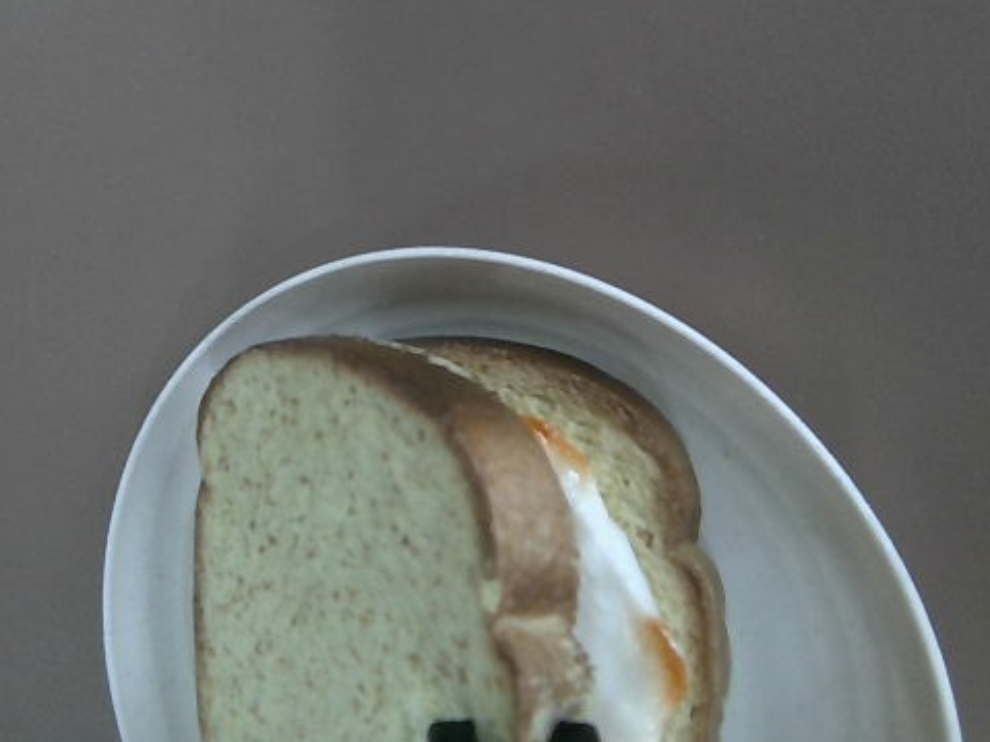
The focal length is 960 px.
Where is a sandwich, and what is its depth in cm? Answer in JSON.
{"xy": [449, 559], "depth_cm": 14.9}
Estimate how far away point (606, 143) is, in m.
0.21
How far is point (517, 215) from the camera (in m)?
0.22
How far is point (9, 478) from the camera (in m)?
0.31
